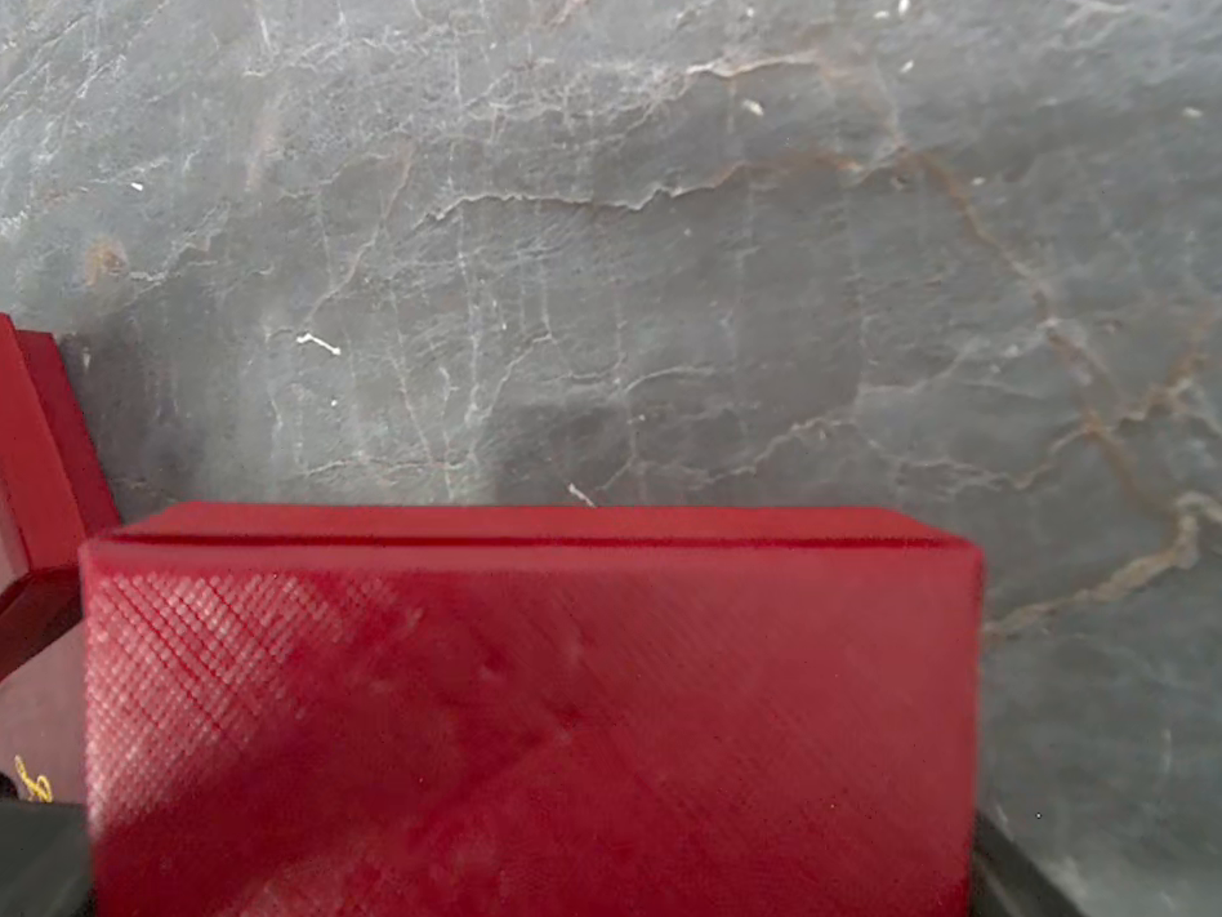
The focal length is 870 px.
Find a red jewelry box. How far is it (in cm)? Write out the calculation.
Position in the image: (530, 787)
Edge pixels: (89, 813), (972, 813)
Size in pixels = 972 - 89 = 883 px
True size: about 7.9 cm
Distance from the camera = focal length * true size / size in pixels = 870 * 7.9 / 883 = 7.8 cm
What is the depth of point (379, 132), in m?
0.21
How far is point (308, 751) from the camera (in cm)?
7.7
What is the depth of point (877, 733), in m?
0.08
